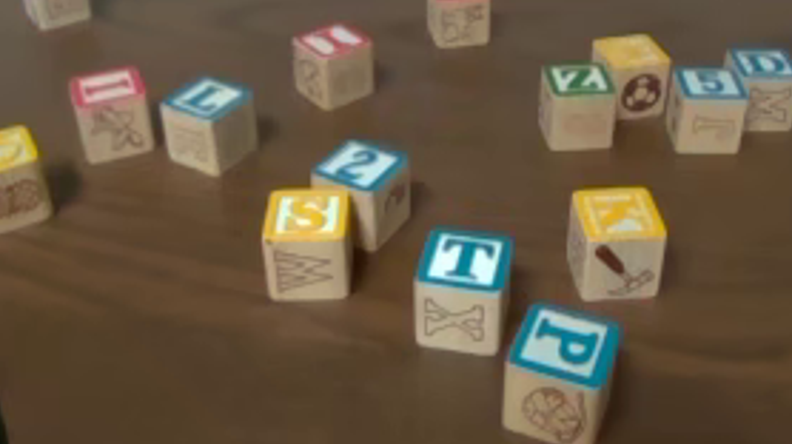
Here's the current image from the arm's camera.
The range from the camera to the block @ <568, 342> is 11.2 in.
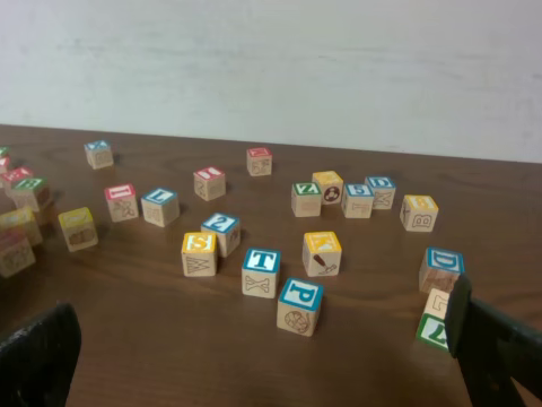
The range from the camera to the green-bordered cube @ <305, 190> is 16.6 in.
